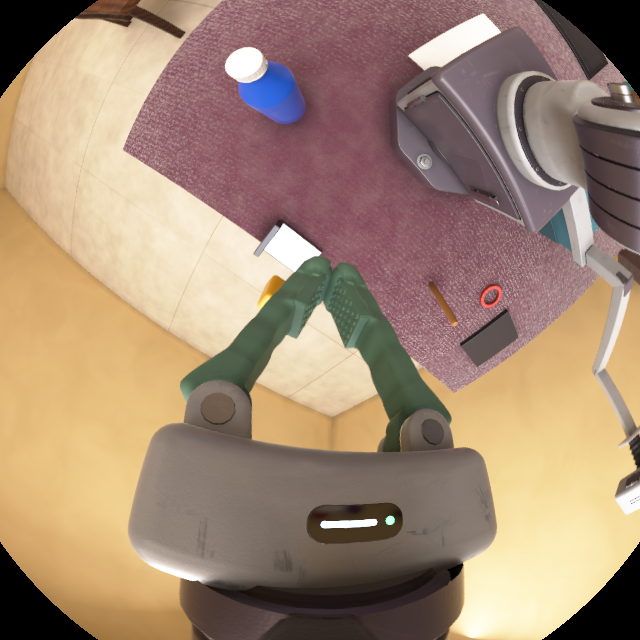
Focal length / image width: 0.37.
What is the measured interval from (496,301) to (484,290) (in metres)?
0.058

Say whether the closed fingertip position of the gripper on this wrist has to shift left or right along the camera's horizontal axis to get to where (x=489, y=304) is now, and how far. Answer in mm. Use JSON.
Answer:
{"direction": "right", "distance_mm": 419}

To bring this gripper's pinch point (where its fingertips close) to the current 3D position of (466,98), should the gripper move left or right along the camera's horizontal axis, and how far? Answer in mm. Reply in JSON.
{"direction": "right", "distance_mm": 120}

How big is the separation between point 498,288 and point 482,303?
0.057m

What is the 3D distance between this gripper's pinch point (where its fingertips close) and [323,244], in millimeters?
316

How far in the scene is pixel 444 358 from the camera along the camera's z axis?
0.618 metres

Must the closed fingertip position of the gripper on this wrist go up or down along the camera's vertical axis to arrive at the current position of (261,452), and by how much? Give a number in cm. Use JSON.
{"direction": "down", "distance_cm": 4.9}

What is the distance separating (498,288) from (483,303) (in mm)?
55

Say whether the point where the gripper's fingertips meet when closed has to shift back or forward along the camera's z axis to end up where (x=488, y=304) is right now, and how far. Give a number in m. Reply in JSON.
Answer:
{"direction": "forward", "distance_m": 0.347}

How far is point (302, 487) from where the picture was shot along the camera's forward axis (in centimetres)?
3.5

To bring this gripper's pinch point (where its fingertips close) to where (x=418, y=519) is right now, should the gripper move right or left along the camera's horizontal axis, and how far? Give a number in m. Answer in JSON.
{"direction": "right", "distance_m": 0.016}

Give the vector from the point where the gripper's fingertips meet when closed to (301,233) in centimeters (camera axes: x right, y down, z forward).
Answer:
(-3.9, -13.7, 28.0)

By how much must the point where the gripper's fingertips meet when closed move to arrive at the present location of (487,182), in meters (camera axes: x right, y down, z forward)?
(0.193, -0.139, 0.059)

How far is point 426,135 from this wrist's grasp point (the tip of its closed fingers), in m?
0.304

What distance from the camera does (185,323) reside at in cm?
153.3

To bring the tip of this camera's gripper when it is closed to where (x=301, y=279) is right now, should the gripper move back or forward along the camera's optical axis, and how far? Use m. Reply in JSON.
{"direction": "back", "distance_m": 0.025}

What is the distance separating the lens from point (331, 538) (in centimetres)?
2.8

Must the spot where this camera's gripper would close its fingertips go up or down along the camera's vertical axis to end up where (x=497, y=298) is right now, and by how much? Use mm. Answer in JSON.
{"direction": "up", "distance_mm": 30}

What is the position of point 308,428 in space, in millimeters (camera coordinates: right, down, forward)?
(-105, 990, 1985)

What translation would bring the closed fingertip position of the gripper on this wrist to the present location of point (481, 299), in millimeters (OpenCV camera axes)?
(384, -26, 337)
